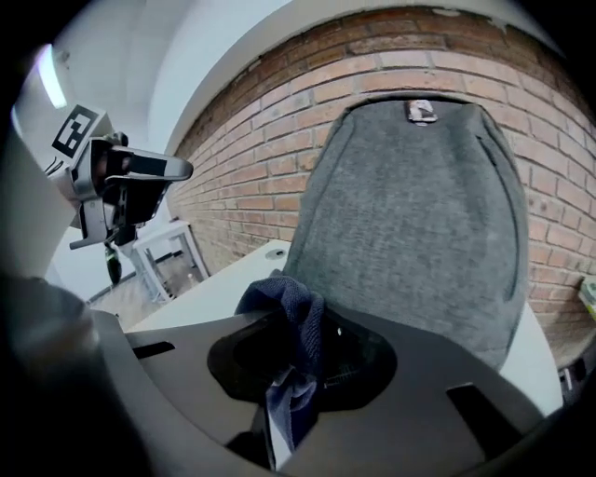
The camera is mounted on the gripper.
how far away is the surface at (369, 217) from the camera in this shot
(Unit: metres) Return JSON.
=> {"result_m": 0.110}
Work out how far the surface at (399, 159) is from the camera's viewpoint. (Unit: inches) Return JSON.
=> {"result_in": 4.7}
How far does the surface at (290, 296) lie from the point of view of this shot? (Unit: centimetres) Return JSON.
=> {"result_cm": 9.1}
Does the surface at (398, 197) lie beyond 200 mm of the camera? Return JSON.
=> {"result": false}
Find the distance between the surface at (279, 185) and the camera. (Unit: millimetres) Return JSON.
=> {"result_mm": 444}
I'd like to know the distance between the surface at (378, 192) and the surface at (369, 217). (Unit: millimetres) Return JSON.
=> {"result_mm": 27}
